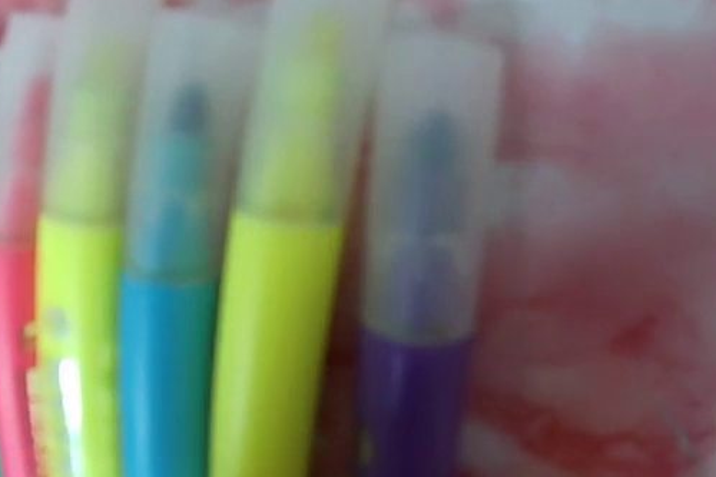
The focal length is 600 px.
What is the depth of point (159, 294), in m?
0.08
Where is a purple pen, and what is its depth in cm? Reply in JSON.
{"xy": [437, 108], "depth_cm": 6.9}
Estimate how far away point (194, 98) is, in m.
0.08
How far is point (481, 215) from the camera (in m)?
0.07
